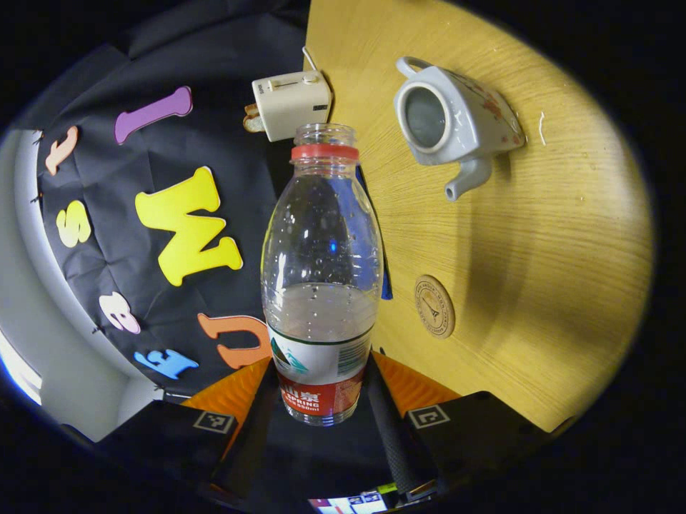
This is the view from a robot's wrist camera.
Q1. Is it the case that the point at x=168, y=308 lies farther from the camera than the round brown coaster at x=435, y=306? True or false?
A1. true

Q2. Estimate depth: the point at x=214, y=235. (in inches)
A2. 20.8 inches

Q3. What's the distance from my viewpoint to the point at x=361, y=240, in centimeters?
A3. 9.3 centimeters

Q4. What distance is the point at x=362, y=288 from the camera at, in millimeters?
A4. 96 millimeters

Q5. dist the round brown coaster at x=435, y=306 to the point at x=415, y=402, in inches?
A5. 10.1 inches

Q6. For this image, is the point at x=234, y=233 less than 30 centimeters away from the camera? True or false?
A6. false

